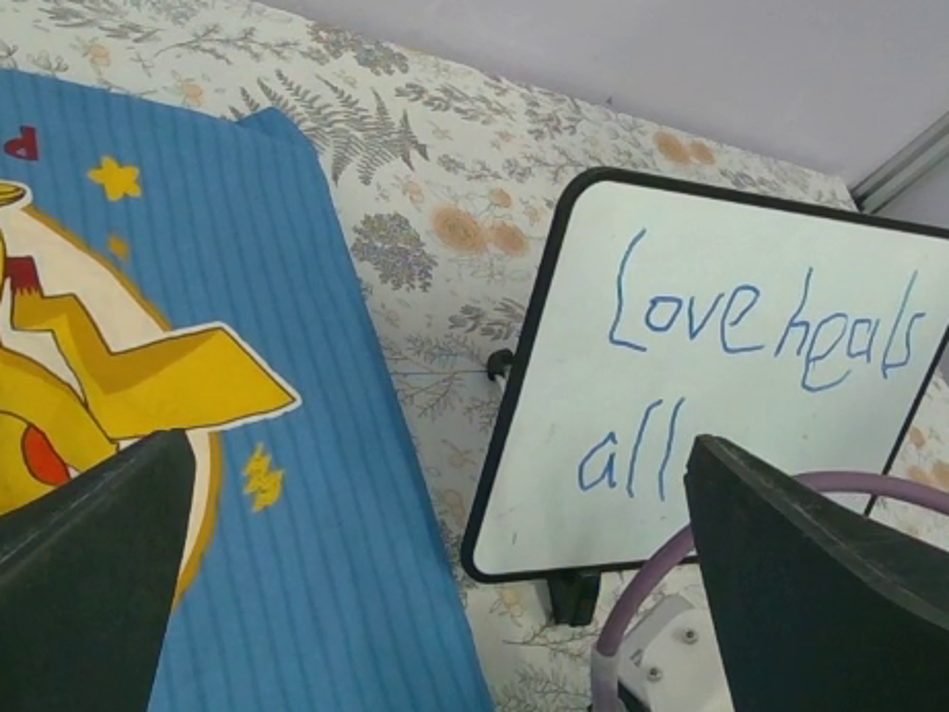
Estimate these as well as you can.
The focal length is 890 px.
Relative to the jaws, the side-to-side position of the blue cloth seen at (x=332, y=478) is 6 cm to the left.
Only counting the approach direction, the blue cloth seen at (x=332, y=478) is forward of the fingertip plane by 15 cm.
